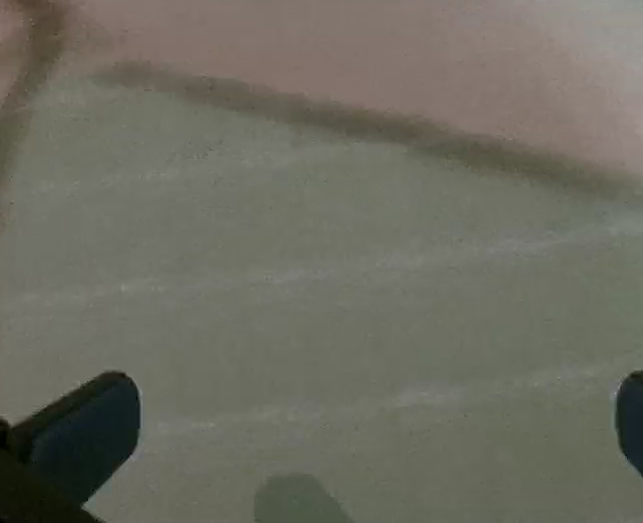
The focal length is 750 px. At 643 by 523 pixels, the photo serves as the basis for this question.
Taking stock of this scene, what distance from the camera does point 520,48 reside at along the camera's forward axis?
0.272 metres

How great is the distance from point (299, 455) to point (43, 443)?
0.322 feet

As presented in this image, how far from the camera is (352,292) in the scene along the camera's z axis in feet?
0.705

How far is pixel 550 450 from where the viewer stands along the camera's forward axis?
0.181m

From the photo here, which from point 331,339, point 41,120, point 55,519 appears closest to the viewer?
point 55,519

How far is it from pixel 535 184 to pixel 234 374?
11.2 cm

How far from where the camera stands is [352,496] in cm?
18.0

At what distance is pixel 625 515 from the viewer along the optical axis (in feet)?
0.549

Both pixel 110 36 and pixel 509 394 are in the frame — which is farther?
pixel 110 36

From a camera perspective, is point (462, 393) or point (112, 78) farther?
point (112, 78)

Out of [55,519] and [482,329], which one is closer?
[55,519]

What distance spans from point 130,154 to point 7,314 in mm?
72

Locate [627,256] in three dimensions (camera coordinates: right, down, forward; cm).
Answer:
(9.2, 0.0, 21.3)

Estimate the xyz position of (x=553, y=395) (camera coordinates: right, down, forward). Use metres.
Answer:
(0.061, 0.036, 0.190)

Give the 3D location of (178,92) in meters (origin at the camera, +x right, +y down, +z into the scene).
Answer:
(-0.054, -0.062, 0.271)

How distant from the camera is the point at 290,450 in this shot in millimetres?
188

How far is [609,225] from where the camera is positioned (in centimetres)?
22.0

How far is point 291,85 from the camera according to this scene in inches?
10.52

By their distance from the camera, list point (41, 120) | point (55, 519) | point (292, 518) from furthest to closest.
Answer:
point (41, 120) → point (292, 518) → point (55, 519)

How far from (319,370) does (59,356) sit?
7.7 cm

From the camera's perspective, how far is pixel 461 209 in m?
0.229
